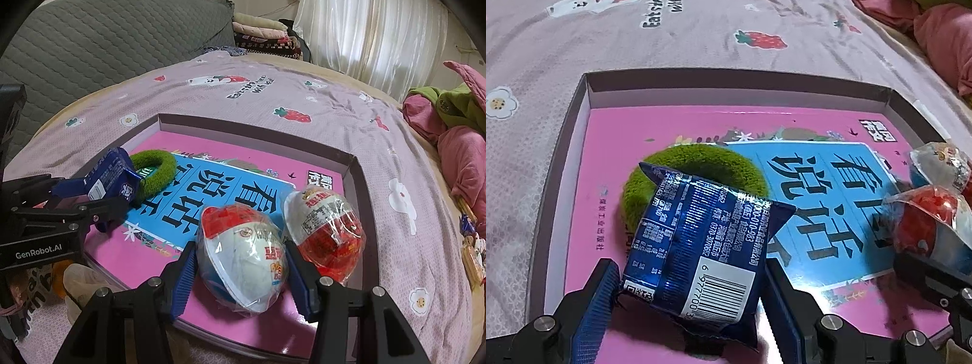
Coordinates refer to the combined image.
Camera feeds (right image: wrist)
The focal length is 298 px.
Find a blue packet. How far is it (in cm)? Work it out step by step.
Position in the image: (701, 248)
Edge pixels: (678, 319), (717, 184)
Size in pixels = √((717 − 678)² + (319 − 184)²) = 141 px
Real size ≈ 5.1 cm
Depth = focal length × real size / size in pixels = 298 × 5.1 / 141 = 10.8 cm
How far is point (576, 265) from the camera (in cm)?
13.2
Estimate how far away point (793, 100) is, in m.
0.245
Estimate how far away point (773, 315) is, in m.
0.094
